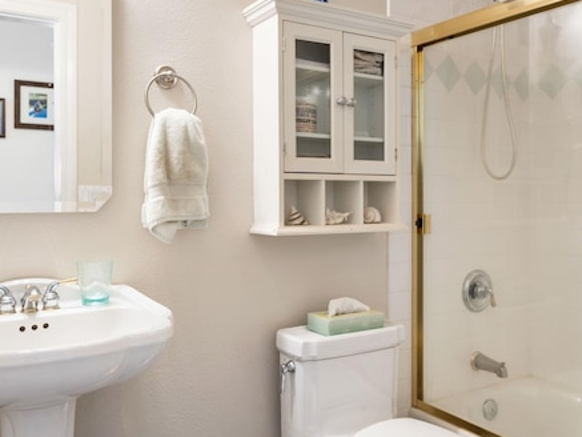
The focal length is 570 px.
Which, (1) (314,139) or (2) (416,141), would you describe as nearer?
(1) (314,139)

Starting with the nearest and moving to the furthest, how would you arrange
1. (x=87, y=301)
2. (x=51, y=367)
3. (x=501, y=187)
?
(x=51, y=367) < (x=87, y=301) < (x=501, y=187)

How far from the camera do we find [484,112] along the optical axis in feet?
7.19

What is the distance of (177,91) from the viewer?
177 centimetres

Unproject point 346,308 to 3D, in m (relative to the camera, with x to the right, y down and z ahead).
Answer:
(0.19, 0.30, 1.92)

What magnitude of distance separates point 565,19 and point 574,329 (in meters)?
1.03

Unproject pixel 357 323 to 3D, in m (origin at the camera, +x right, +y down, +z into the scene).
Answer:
(0.22, 0.35, 1.89)

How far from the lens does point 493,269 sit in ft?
7.20

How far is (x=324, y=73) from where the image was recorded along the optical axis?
186 centimetres

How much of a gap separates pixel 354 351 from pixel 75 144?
1.06 metres

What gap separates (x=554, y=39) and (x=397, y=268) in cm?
98

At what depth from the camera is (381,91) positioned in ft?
6.50

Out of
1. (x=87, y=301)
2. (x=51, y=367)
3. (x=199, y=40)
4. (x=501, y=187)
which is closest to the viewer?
(x=51, y=367)

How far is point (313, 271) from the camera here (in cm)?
204

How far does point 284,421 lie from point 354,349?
34cm

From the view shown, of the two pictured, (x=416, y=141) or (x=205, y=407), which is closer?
(x=205, y=407)

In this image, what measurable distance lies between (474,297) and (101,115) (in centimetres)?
152

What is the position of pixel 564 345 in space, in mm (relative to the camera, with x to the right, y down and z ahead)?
(976, 455, 2035)

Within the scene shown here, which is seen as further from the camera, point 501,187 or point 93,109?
point 501,187

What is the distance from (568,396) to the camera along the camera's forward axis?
1.97 m

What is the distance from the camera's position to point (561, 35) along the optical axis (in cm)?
186

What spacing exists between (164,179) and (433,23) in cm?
137

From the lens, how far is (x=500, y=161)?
2.15m
